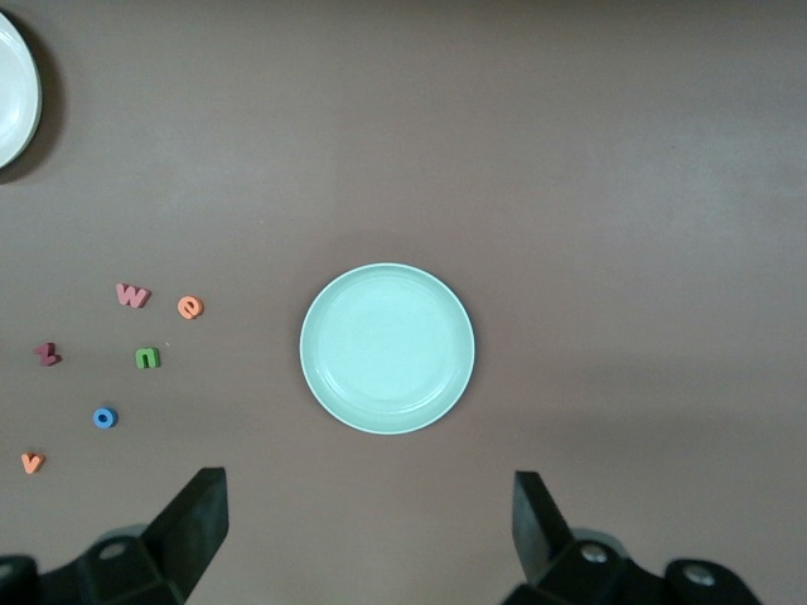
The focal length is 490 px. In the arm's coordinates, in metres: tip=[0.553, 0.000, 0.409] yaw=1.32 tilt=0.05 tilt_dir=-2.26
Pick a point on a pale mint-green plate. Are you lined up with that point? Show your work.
Pale mint-green plate: pixel (387, 334)
Going straight down, the gripper lands at: (409, 322)
Error right in the image: about -0.025 m
Error up in the image: about -0.014 m
Image right, in the arm's axes = (cos(yaw), sin(yaw)) = (cos(1.32), sin(1.32)) = (0.248, 0.969)
Image up, in the arm's axes = (-sin(yaw), cos(yaw)) = (-0.969, 0.248)
Move = error right * image right + error up * image up = -0.025 * (0.248, 0.969) + (-0.014) * (-0.969, 0.248) = (0.007, -0.028) m
Goal = tip + move = (0.553, 0.000) + (0.007, -0.028) = (0.560, -0.028) m
Length of the move = sqrt(0.007^2 + (-0.028)^2) = 0.029 m
Lined up (within 0.02 m)? 0.029 >= 0.02, so no
